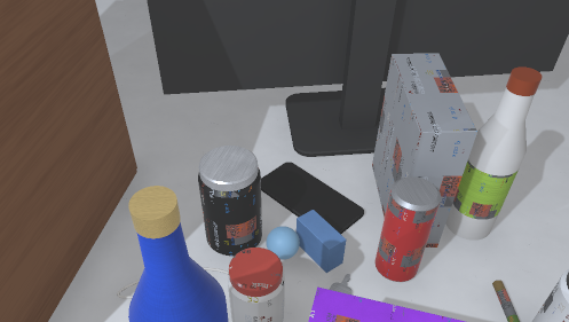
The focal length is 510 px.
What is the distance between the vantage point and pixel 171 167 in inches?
31.04

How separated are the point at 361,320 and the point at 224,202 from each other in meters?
0.238

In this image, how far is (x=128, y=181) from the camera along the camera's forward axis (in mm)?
754

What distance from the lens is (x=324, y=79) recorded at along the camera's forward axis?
2.677ft

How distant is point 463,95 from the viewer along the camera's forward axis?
945 mm

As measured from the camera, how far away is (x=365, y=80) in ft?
2.606

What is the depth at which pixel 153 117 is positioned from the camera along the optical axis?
0.889m

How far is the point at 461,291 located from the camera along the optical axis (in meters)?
0.624

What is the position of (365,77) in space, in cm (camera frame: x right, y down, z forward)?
(12.1, -12.5, 79.0)

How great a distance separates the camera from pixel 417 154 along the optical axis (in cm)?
56.9

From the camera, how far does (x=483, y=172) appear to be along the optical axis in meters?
0.616

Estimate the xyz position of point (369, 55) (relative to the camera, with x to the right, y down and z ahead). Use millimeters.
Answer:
(122, -153, 767)

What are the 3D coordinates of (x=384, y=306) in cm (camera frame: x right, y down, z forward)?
(8.0, 11.9, 41.5)
